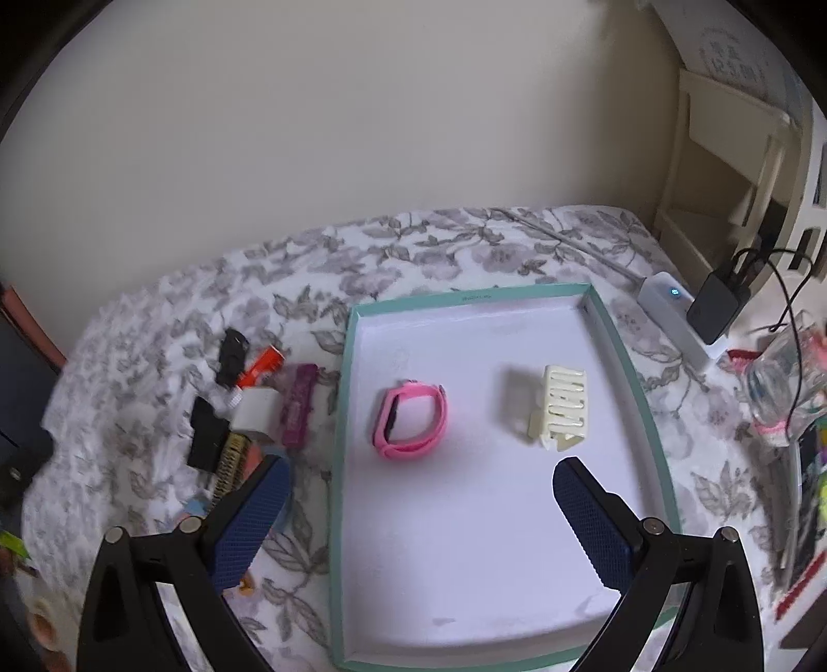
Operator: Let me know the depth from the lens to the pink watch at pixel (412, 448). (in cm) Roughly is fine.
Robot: Around 22 centimeters.
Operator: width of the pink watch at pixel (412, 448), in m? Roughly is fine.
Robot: 0.05 meters, roughly.
